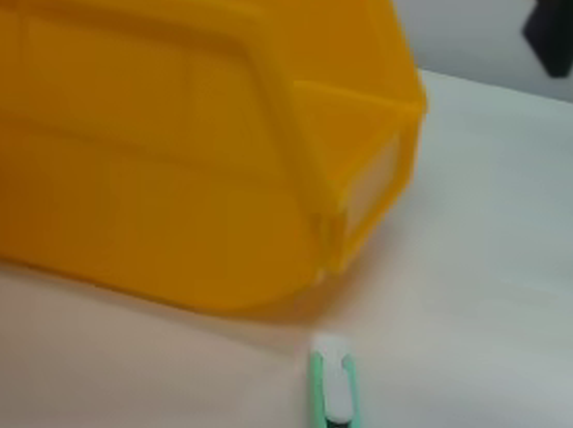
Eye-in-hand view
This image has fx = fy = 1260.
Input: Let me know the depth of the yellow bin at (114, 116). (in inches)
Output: 17.4
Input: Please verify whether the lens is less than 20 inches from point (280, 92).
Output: Yes.
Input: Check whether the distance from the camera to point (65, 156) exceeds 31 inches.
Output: No.
